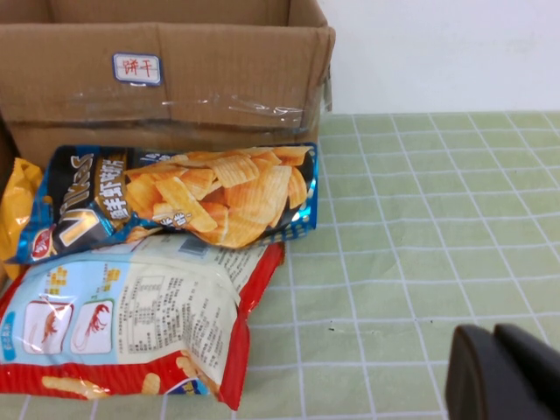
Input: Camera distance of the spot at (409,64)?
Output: 65 centimetres
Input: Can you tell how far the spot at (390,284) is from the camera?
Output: 47 centimetres
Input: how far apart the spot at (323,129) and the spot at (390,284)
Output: 27 centimetres
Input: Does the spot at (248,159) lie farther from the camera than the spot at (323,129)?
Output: No
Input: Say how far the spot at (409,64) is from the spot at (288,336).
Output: 39 centimetres
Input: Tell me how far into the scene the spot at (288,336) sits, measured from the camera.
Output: 42 centimetres
